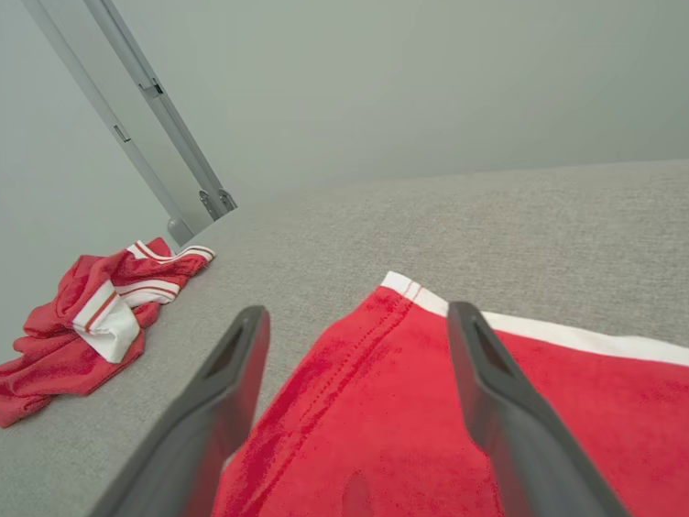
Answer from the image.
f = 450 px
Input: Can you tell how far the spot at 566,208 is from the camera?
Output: approx. 30.1 centimeters
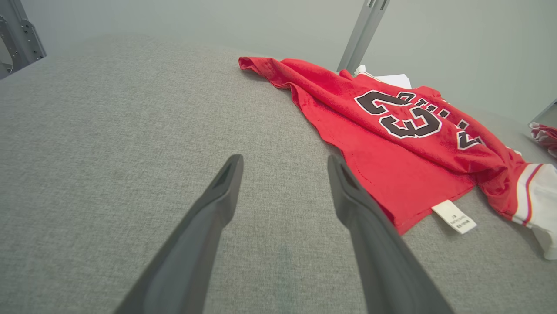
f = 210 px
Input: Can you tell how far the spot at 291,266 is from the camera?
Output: approx. 14.3 centimeters
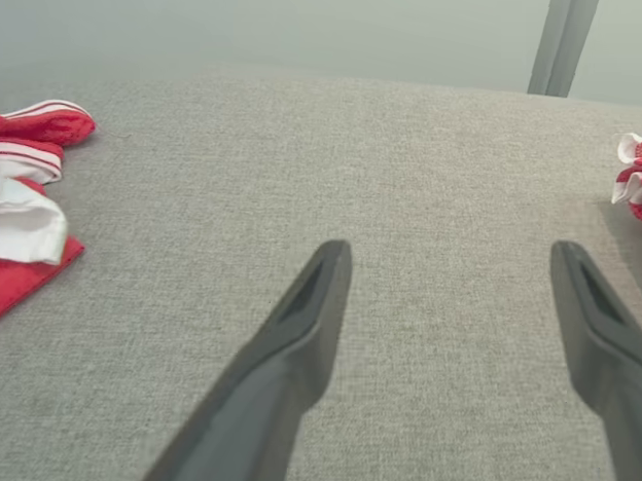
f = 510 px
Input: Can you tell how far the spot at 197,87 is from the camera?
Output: approx. 40.0 centimeters
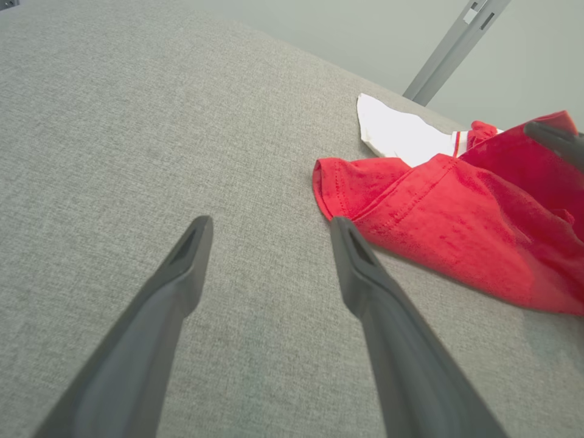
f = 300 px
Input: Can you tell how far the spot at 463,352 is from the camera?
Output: approx. 18.4 centimeters
